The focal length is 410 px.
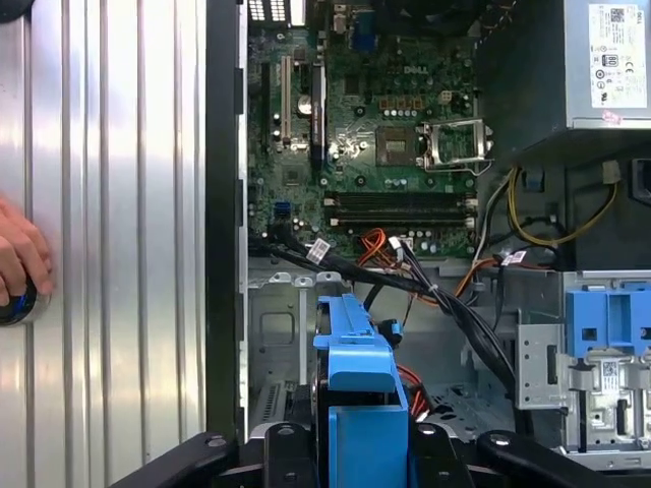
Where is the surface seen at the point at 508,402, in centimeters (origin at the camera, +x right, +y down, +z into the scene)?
(17.4, 14.5, 37.7)

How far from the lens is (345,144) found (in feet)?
1.405

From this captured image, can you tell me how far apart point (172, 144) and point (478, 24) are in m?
0.338

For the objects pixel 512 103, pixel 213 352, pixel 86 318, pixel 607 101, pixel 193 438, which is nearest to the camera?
pixel 193 438

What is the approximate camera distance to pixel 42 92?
43.1 centimetres

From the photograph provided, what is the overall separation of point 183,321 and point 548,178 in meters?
0.434

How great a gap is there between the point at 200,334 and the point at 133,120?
0.244 metres

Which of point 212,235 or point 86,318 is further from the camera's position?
point 86,318

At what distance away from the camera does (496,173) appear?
446mm

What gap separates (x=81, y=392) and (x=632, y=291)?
20.27 inches

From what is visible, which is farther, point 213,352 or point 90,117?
point 90,117

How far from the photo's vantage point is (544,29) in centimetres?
32.2

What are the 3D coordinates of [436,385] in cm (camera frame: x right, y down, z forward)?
(12.6, 15.2, 44.5)

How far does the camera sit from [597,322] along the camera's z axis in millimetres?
279

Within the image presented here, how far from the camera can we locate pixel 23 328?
0.426m

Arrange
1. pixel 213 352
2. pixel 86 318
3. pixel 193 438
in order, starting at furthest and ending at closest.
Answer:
1. pixel 86 318
2. pixel 213 352
3. pixel 193 438

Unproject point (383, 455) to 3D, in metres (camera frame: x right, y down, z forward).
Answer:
(0.016, 0.055, 0.105)

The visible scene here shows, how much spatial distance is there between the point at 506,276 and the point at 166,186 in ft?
1.166

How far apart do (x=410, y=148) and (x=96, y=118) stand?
0.341m

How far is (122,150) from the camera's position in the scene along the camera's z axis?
1.425 ft

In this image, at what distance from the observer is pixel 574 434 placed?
0.290 meters

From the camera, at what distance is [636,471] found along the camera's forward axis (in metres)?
0.286

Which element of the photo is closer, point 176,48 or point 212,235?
point 212,235
